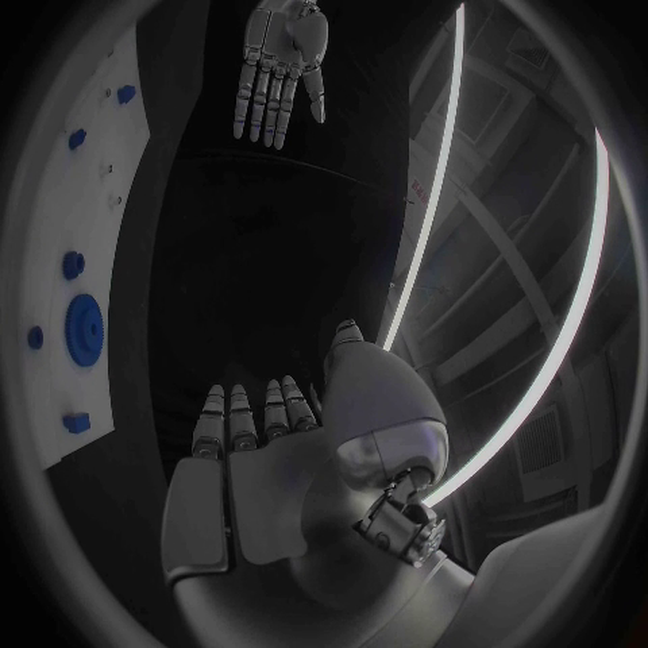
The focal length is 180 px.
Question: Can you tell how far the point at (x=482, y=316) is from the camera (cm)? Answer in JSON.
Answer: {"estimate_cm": 153.2}

